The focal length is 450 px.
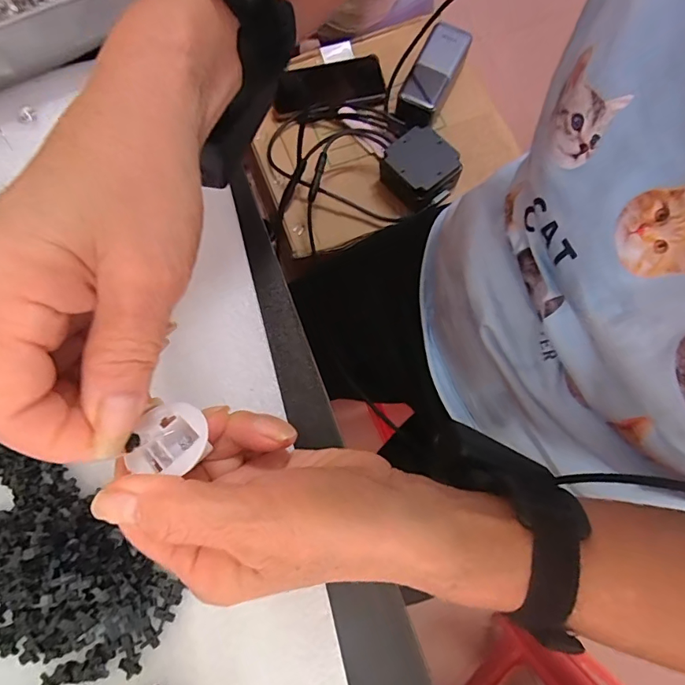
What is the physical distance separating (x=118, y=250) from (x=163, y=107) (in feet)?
0.17

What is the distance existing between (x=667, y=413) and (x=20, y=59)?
426 mm

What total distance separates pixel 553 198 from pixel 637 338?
0.289 ft

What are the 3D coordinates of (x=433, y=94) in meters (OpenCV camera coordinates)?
(0.121, -0.330, 0.603)

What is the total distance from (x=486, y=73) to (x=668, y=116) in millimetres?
1209

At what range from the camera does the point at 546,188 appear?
0.829 ft

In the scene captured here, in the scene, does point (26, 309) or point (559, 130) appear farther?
point (559, 130)

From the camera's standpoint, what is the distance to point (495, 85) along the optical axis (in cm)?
122.6

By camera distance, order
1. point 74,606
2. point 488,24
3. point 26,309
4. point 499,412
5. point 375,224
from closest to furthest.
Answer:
point 26,309 < point 74,606 < point 499,412 < point 375,224 < point 488,24

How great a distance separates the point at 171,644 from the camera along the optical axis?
0.22 metres

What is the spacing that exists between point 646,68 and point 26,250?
0.818 feet

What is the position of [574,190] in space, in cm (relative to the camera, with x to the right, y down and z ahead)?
(12.2, -8.0, 24.0)

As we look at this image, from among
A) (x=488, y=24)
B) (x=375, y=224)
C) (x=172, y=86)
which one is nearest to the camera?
(x=172, y=86)

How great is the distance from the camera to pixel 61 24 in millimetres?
280

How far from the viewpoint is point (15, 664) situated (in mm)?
214

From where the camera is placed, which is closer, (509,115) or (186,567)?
(186,567)

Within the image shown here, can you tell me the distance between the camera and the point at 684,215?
208 mm

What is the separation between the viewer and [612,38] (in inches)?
7.98

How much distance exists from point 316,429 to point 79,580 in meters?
0.18

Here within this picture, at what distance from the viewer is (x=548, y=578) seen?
19.8cm

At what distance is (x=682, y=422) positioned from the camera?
210 millimetres

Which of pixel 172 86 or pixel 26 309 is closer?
pixel 26 309

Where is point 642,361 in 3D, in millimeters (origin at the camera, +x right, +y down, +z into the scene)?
(143, 9, 217)
